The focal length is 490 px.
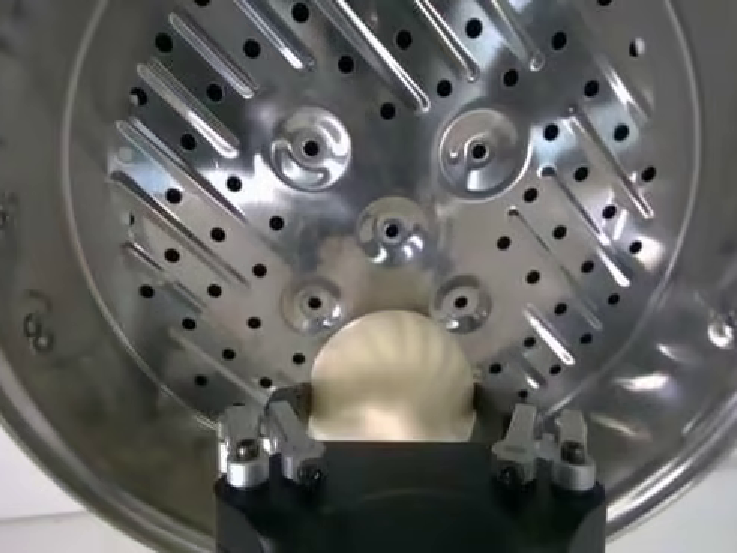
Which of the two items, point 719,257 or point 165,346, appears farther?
point 165,346

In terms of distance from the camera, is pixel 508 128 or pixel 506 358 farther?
pixel 506 358

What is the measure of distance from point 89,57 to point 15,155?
46 mm

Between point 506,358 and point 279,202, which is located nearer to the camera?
point 279,202

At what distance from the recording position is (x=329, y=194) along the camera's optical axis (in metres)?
0.218

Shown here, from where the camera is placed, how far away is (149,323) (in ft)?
0.789

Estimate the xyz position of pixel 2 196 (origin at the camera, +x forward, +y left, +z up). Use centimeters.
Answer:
(16.8, 12.6, 2.8)

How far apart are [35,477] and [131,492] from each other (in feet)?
1.194

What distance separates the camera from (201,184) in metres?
0.213

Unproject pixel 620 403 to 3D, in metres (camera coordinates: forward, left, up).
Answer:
(0.242, -0.125, -0.063)

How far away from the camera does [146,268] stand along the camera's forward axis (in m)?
0.229

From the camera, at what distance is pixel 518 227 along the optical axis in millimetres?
229

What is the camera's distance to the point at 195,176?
0.212 m

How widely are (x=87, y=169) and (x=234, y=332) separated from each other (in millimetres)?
98

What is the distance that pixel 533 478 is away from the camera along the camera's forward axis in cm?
14.9

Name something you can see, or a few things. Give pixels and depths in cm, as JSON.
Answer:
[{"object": "steamer", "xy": [5, 226], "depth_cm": 17.3}, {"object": "baozi", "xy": [392, 373], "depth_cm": 22.8}]

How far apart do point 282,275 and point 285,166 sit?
0.052 meters

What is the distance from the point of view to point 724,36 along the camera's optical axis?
0.178m
